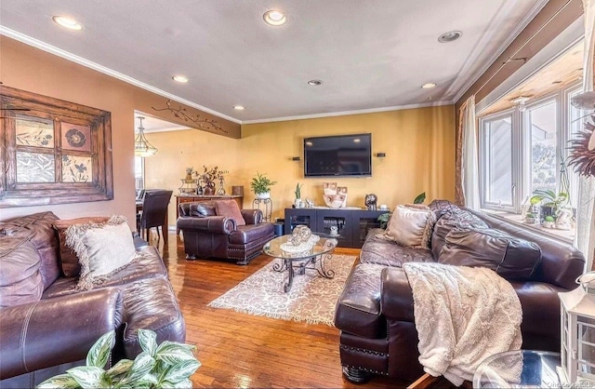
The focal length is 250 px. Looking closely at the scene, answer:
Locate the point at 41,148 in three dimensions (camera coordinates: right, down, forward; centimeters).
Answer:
(-239, -43, 237)

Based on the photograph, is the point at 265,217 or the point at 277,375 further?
the point at 265,217

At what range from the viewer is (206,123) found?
454cm

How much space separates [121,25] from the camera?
6.70ft

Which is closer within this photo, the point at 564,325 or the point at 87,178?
the point at 564,325

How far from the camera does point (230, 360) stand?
167 centimetres

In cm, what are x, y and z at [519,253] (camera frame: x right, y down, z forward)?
(121, 32, 139)

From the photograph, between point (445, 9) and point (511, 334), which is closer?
point (511, 334)

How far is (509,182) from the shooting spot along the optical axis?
9.50 ft

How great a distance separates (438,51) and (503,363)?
2.65 meters

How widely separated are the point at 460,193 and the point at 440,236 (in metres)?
1.45

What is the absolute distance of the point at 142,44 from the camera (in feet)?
7.61

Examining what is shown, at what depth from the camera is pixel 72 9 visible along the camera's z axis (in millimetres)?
1859

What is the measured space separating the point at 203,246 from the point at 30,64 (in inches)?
104

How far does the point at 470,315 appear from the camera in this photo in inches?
50.3

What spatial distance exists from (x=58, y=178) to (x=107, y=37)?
4.61ft

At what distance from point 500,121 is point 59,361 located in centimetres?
429

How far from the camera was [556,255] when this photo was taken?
1.36 metres

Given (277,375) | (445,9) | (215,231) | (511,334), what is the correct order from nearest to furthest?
(511,334), (277,375), (445,9), (215,231)

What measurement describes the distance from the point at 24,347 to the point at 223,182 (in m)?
4.91

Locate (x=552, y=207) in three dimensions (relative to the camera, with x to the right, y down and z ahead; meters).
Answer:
(2.04, 0.11, 2.04)

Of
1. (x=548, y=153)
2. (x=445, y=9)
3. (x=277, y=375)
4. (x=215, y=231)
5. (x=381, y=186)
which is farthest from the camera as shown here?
(x=381, y=186)

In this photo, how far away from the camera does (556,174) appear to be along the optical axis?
2.25 metres
